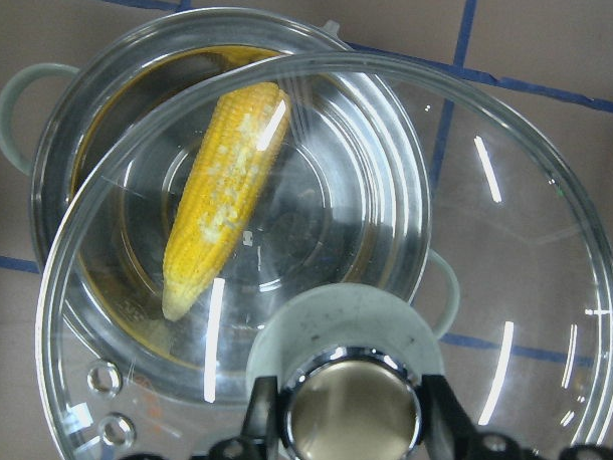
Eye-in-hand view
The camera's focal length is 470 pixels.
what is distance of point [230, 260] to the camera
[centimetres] It's 33.7 centimetres away.
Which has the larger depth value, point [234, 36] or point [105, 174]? Point [234, 36] is further.
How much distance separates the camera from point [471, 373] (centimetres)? Approximately 44.1 centimetres.
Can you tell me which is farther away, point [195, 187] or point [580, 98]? That would be point [580, 98].
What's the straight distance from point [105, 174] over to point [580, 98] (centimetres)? Roughly 41.4 centimetres.
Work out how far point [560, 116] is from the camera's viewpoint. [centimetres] The camera is 42.2 centimetres from point [560, 116].
